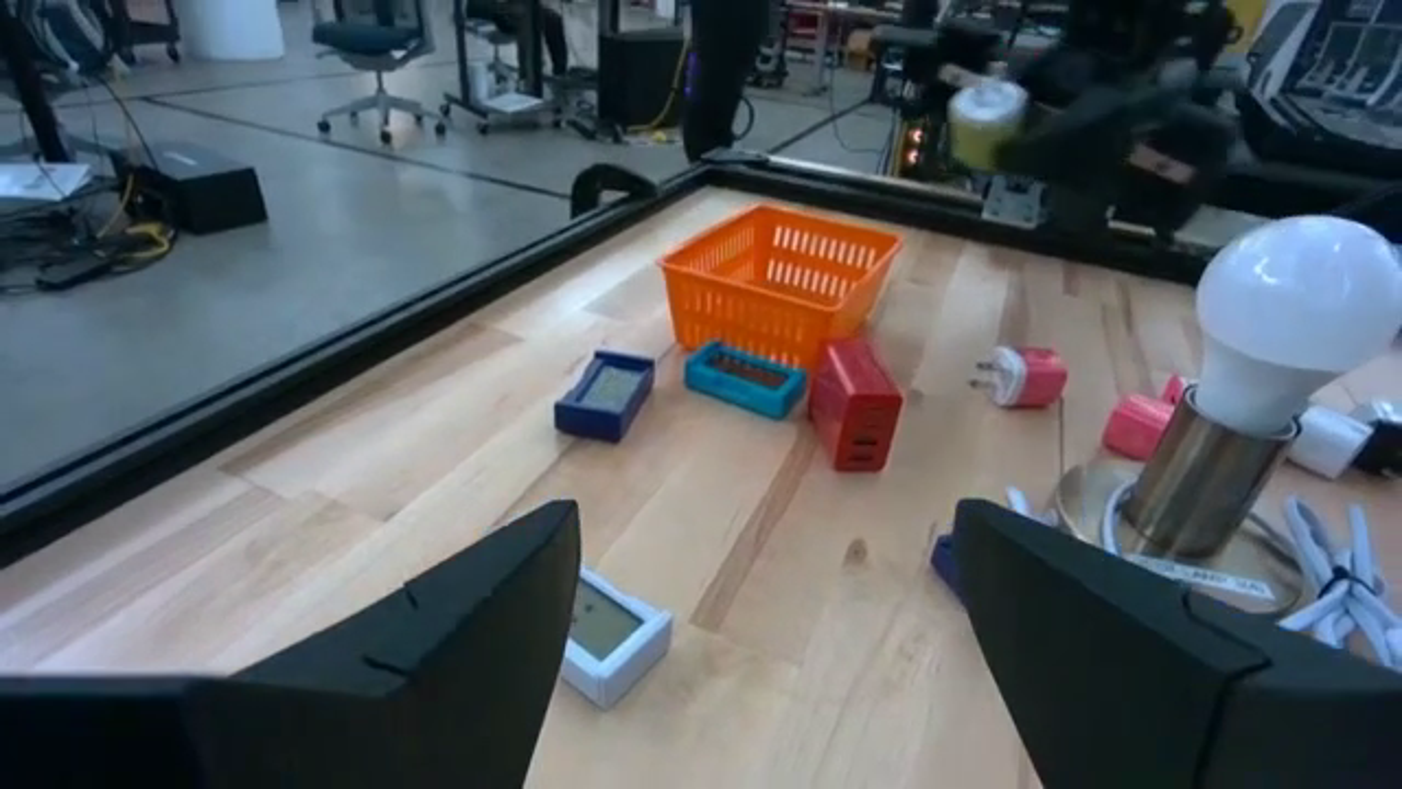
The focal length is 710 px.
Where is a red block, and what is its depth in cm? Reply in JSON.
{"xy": [855, 397], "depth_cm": 32.9}
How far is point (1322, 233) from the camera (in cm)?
23.6
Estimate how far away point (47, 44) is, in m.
2.58
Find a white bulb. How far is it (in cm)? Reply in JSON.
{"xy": [1302, 281], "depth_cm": 23.3}
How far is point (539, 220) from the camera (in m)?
3.10
